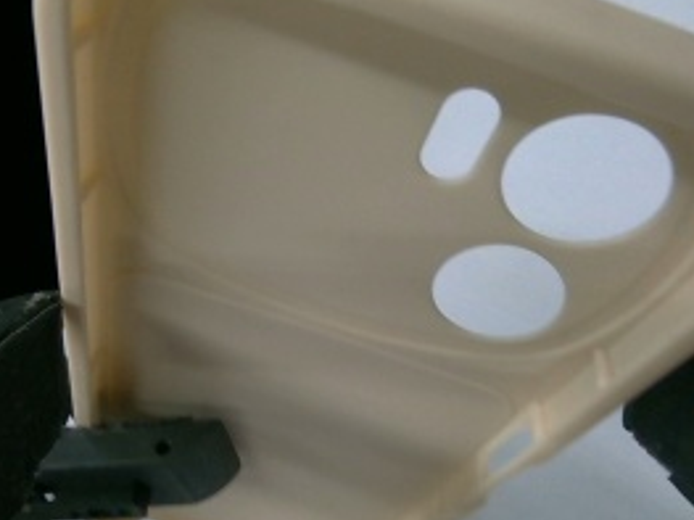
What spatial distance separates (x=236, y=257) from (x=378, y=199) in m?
0.025

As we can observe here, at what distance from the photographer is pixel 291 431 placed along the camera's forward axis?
119 mm

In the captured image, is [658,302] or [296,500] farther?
[296,500]

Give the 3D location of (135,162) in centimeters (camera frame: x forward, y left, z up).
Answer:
(8.1, 3.1, 1.4)

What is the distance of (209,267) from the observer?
0.298ft

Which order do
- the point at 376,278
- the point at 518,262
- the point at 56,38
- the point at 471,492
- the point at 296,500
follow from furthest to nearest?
the point at 518,262 > the point at 296,500 > the point at 471,492 > the point at 376,278 > the point at 56,38

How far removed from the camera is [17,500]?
68 millimetres

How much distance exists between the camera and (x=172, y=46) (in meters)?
0.070

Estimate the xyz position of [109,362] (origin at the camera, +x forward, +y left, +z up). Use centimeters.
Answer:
(10.9, 4.7, -2.0)

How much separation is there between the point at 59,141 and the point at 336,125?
0.037 m

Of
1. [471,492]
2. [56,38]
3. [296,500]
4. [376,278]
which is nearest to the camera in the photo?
[56,38]

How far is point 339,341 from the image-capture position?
0.324ft

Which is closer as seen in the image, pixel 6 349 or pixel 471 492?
pixel 6 349

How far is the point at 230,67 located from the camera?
7.1cm

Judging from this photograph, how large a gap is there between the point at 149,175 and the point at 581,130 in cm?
24.6

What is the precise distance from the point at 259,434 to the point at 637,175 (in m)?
0.199

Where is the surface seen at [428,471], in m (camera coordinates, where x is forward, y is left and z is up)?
(0.120, -0.016, -0.044)

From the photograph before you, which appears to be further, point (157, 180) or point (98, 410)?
point (98, 410)

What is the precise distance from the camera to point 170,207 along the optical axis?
0.276ft

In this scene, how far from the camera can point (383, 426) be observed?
0.112 meters

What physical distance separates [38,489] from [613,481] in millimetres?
159

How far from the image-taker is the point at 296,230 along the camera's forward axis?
85 millimetres

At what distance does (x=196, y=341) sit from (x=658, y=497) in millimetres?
144
